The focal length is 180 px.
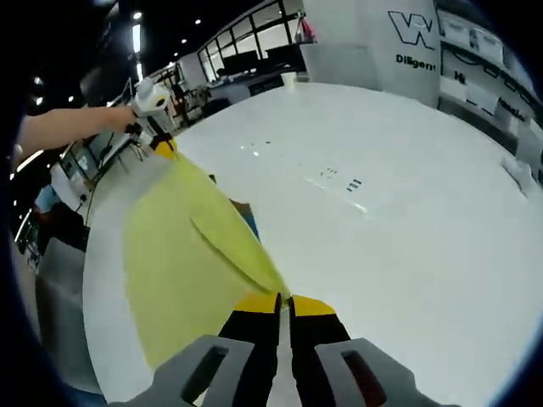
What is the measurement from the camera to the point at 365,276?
0.483ft

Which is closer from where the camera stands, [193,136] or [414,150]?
[414,150]

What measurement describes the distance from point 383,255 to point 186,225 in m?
0.245

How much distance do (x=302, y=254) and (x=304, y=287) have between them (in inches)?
1.38

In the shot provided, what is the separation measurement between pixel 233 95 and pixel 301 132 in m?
2.210

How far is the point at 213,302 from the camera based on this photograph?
152mm

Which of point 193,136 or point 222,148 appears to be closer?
point 222,148

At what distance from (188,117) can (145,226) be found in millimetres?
4266

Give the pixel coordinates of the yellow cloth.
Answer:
[179, 263]

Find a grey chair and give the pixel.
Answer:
[59, 288]

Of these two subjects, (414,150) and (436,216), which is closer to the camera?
(436,216)

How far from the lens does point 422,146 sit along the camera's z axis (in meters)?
0.255

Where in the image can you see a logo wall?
(424, 42)

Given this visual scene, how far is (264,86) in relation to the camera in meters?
1.760

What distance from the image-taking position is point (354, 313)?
0.421 ft

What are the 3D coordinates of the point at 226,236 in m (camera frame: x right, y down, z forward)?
(-0.064, 0.027, 0.199)

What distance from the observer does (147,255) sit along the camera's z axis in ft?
0.680

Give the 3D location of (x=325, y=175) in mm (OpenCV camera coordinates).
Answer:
(62, -54, 248)

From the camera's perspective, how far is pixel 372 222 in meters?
0.182

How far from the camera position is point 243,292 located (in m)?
0.153
